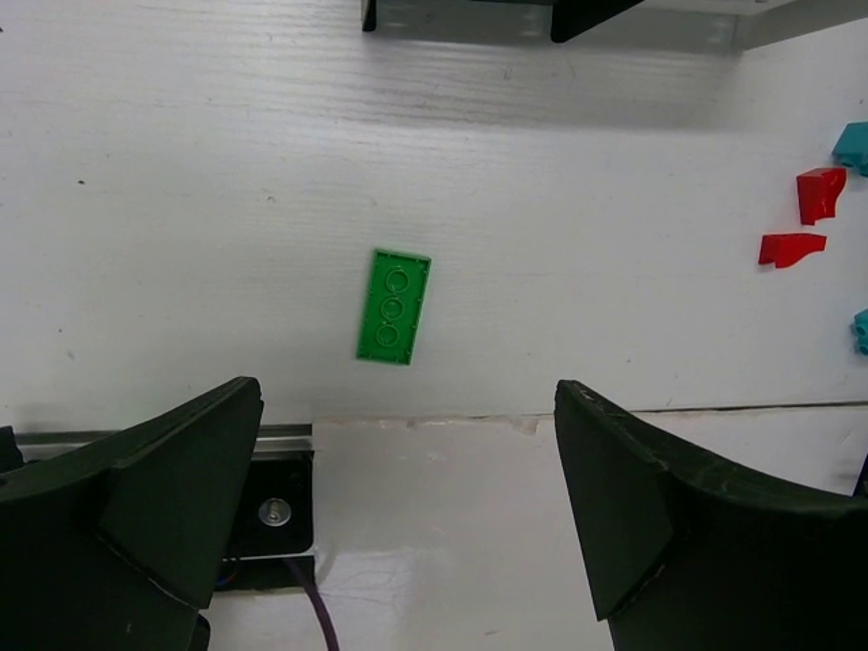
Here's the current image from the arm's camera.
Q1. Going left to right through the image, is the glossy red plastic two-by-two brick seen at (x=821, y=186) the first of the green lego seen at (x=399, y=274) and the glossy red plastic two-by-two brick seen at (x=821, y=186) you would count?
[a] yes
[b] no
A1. b

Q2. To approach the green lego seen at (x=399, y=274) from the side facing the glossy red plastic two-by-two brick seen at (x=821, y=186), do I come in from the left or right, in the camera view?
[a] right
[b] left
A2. a

